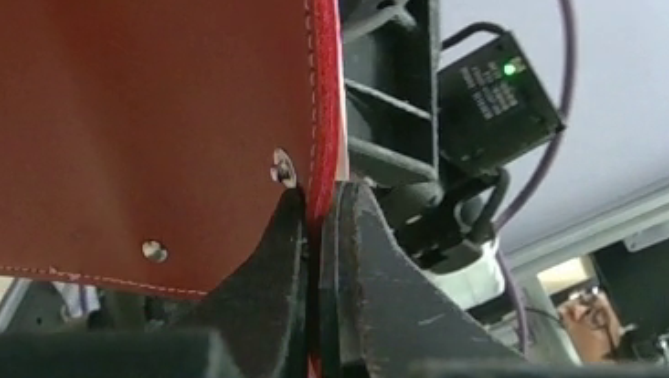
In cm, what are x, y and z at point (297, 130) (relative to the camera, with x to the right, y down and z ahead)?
(-0.7, -1.1, 15.1)

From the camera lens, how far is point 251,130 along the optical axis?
0.159 meters

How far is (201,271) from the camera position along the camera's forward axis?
0.616 ft

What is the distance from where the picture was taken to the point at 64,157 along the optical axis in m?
0.185

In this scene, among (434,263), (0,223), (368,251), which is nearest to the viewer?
(368,251)

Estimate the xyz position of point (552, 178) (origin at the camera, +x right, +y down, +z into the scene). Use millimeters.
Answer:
(238, -13, 868)

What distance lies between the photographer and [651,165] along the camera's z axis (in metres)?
0.872

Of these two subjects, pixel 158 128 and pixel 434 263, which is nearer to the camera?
pixel 158 128

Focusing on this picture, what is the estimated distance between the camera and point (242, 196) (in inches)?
6.72

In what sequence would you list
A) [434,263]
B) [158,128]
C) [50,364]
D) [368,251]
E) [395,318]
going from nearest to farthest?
1. [50,364]
2. [395,318]
3. [368,251]
4. [158,128]
5. [434,263]

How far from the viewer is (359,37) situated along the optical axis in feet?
0.918

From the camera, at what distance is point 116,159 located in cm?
18.0

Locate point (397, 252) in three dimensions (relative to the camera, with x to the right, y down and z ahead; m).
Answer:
(0.009, 0.009, 0.116)

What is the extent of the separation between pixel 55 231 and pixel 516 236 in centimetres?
75.5

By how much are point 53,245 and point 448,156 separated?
0.739 feet

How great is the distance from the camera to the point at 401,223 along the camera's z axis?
41.5 cm

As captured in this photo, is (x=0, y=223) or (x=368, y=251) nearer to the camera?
(x=368, y=251)

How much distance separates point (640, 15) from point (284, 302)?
791mm

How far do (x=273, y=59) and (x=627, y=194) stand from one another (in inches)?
32.05

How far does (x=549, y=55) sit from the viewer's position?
2.653ft

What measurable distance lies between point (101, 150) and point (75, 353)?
15.1 centimetres

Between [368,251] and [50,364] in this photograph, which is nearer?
[50,364]
